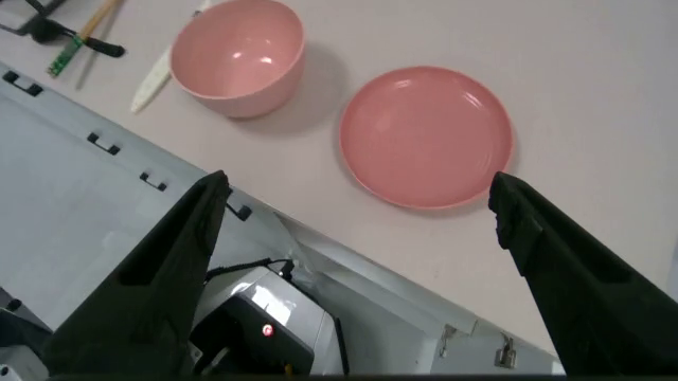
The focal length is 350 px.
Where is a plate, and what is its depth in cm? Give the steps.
Pixel: (427, 137)
Endpoints: (340, 137), (512, 137)
Span in the image = 512 - 340 = 172 px
Physical span: about 16.7 cm
Distance from the camera = focal length * physical span / span in the image = 350 * 16.7 / 172 = 34.0 cm
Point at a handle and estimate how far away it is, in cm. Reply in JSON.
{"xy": [113, 51], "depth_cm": 47.6}
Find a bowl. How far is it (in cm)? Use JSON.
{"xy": [236, 58], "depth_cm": 41.8}
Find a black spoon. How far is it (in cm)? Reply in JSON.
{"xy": [48, 30], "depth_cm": 50.4}
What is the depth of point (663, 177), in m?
0.32
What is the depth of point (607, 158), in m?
0.33
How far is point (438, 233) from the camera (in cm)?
32.0
